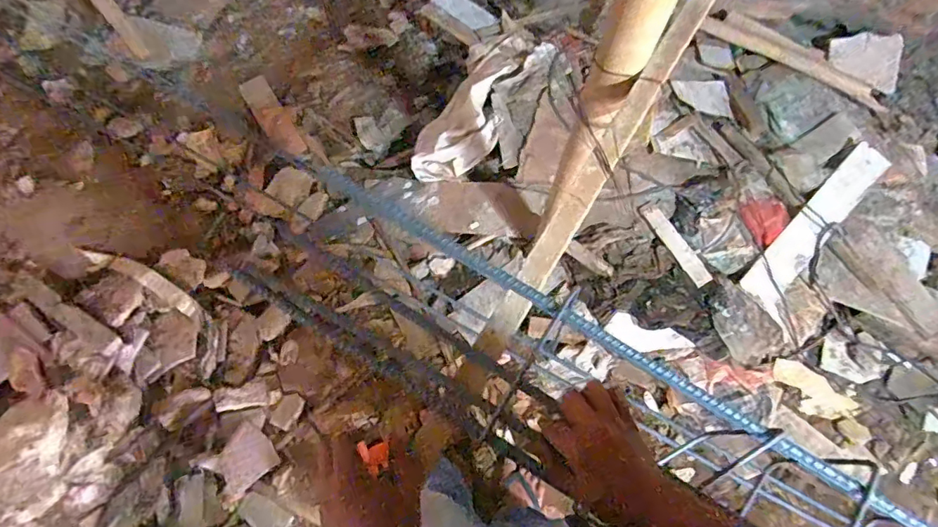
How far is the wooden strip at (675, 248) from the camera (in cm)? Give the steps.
Endpoints: (646, 205), (706, 284)
True size ~ 27.5 cm
Apparent size = sqrt((706 - 646)**2 + (284 - 205)**2) = 99 px
Focal length ~ 490 px
Distance from the camera = focal length * true size / apparent size = 490 * 27.5 / 99 = 136.1 cm
